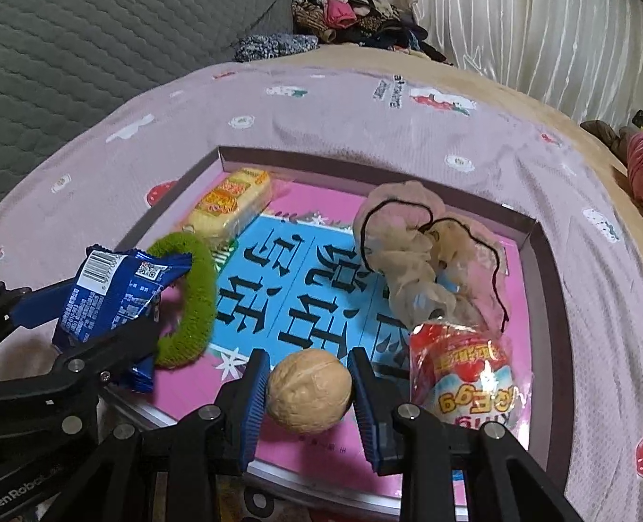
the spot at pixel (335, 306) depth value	0.17 m
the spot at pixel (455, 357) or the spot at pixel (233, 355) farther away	the spot at pixel (233, 355)
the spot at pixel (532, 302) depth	0.17 m
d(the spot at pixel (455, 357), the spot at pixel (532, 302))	0.12 m
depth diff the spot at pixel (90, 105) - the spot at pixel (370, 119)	0.08 m
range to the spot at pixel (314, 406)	0.09 m
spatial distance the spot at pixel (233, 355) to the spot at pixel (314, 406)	0.08 m
